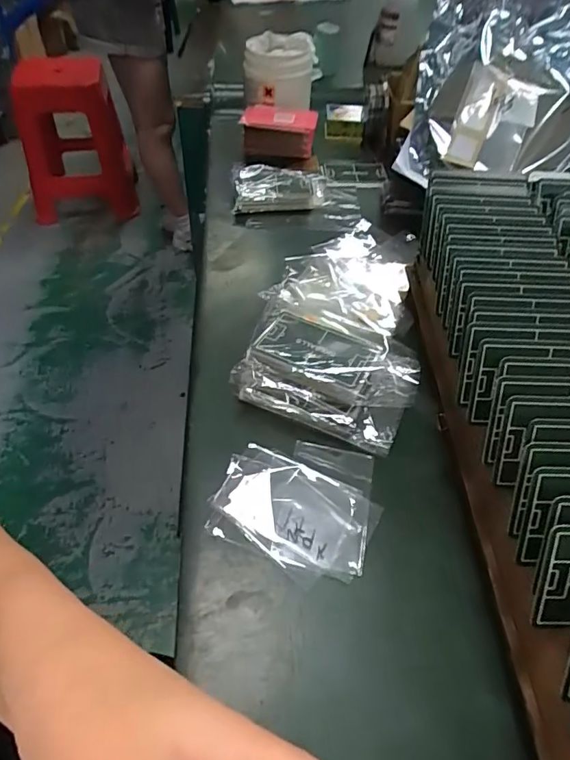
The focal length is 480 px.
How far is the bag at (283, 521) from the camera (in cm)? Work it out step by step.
Edge pixels: (209, 514), (381, 514)
Physical span ≈ 11.5 cm
Apparent span = 381 - 209 = 172 px
Distance from the camera = focal length · physical span / apparent span = 480 · 11.5 / 172 = 32.1 cm
